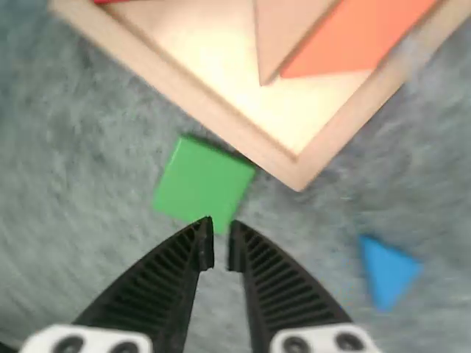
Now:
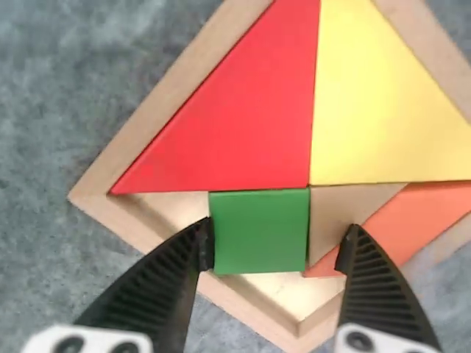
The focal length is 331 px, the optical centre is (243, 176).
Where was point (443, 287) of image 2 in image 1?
[449, 96]
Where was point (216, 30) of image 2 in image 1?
out of view
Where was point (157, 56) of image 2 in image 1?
out of view
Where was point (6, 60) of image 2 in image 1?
out of view
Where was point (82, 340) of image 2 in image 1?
on the gripper
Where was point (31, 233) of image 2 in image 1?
[28, 38]
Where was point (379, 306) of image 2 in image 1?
on the gripper
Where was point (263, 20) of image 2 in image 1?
out of view
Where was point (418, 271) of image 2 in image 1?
[423, 76]
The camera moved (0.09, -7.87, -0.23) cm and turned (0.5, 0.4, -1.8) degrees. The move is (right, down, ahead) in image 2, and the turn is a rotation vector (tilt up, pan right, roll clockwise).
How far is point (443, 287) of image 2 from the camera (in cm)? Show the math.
In image 1: (449, 96)
Lens distortion: small
With the camera's turn undone = (449, 96) rotated by (-0.5, -0.4, 1.8) degrees = (448, 106)
Parallax in y = 106 - 287 = -181 px
Pixels from centre = 106 - 176 = -70 px
Depth = (focal length * move down - pixels from centre * move ahead) / parallax = (331 * (-7.87) - (-70) * (-0.23)) / (-181) = (-2604.97 - 16.1) / (-181) = -2621.07 / (-181) = 14.5 cm
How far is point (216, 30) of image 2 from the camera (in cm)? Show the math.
In image 1: out of view, so can't triangulate
Depth by eye: about 9.8 cm
